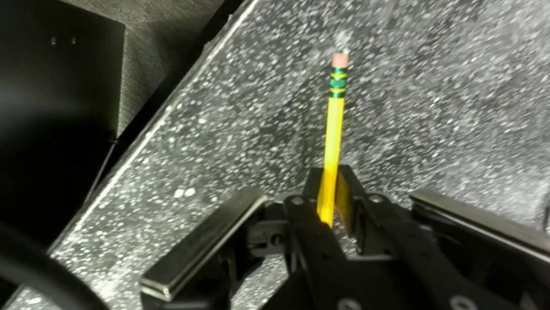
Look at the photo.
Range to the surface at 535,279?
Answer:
0.09 m
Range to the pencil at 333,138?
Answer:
0.16 m
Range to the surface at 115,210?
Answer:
0.20 m
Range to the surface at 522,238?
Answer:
0.10 m
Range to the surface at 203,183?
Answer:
0.21 m
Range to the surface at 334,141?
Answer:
0.16 m
